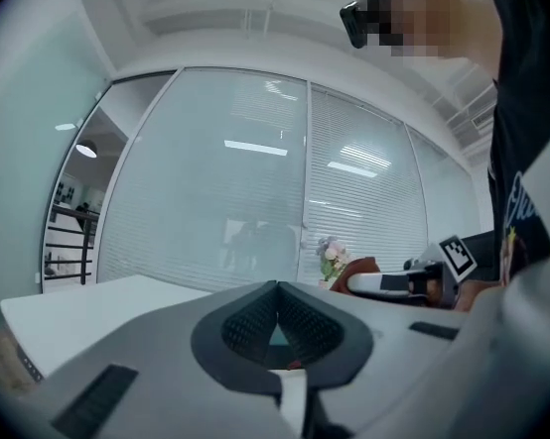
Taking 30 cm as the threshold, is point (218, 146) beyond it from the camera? yes
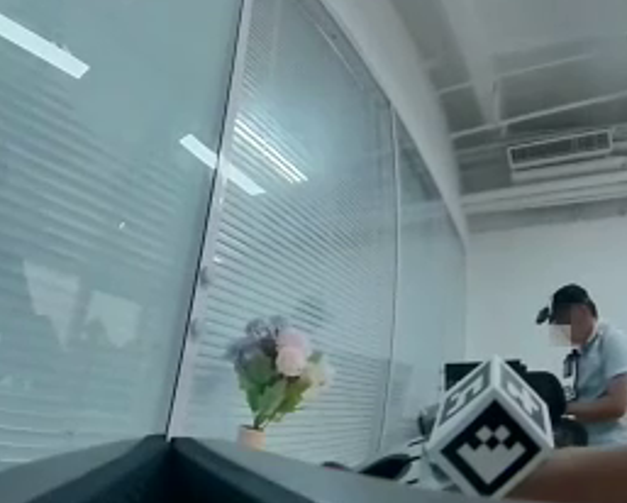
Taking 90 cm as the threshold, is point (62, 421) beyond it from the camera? no
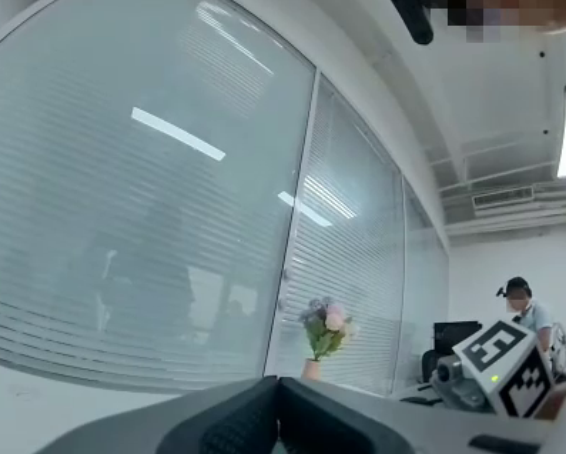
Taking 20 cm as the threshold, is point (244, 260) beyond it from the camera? yes
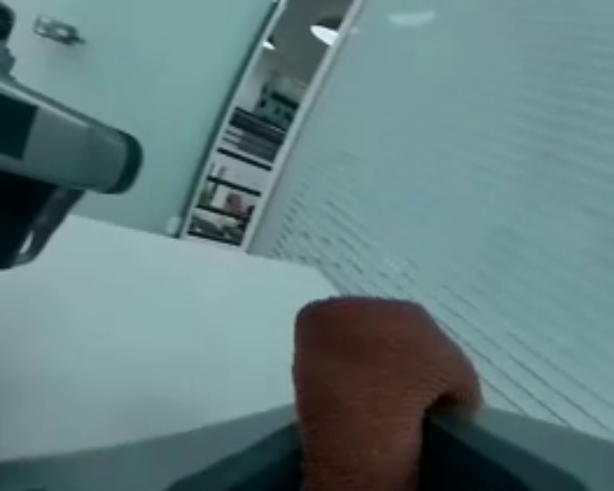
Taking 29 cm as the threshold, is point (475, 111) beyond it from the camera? yes
